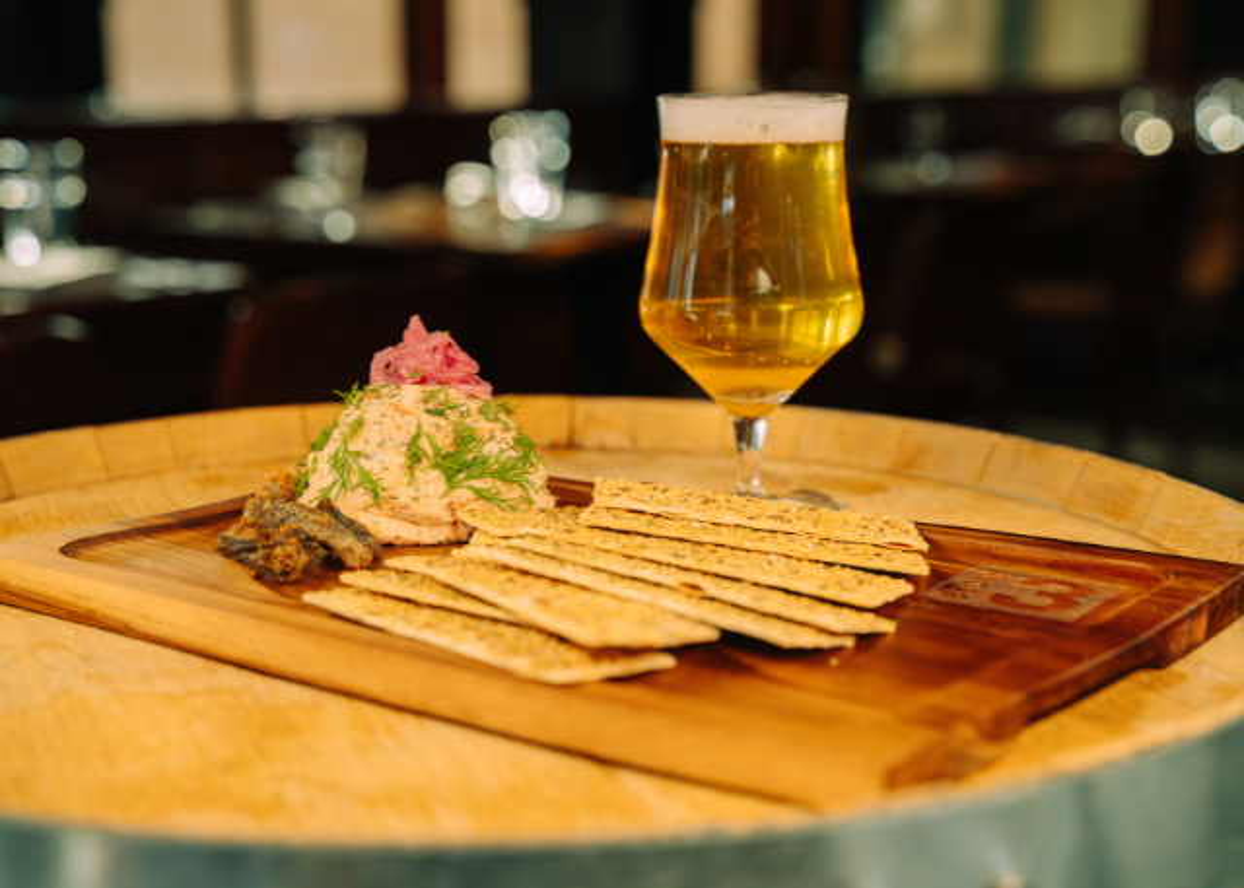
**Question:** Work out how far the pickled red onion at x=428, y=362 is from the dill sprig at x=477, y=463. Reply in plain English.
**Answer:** It's about 4.9 cm.

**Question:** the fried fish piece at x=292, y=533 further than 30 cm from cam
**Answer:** yes

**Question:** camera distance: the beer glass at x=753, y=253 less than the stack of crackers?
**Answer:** no

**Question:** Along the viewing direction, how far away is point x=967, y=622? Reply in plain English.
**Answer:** The depth is 62.2 cm.

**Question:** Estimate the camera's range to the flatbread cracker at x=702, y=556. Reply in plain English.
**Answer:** That's 65.4 cm.

